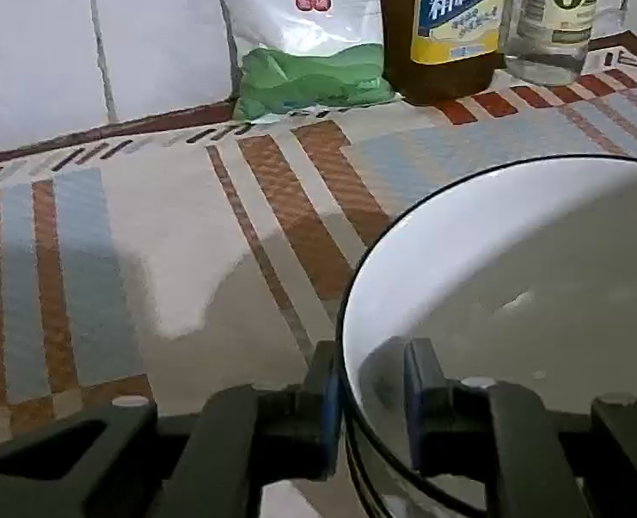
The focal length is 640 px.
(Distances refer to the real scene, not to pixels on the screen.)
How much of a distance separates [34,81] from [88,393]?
223 millimetres

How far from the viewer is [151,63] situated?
401 millimetres

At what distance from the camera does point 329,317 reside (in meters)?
0.293

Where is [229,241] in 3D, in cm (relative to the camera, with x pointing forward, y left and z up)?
(32.7, 4.5, 0.9)

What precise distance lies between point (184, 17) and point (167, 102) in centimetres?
6.2

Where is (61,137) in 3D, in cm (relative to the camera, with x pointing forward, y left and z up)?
(40.9, 17.7, 8.0)

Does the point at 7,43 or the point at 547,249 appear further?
the point at 7,43

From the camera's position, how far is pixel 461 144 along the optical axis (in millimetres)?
390

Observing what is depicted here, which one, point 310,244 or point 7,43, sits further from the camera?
point 7,43

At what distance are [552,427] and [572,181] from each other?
0.363ft

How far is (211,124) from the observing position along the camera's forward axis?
0.413 metres

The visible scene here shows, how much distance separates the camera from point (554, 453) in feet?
0.268

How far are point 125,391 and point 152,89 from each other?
23.0cm

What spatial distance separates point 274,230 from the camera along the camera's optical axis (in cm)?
33.4

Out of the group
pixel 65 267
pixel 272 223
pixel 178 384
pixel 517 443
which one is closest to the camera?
pixel 517 443

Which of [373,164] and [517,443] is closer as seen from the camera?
[517,443]

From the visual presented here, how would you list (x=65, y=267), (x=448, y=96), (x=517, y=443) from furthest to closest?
(x=448, y=96) → (x=65, y=267) → (x=517, y=443)

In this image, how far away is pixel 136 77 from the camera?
0.403 metres

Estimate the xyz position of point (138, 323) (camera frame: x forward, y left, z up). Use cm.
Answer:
(28.7, 8.3, -3.1)

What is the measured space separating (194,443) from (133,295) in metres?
0.220

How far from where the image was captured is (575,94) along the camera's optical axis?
1.453ft

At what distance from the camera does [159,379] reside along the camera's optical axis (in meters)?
0.266

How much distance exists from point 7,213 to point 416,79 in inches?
10.80
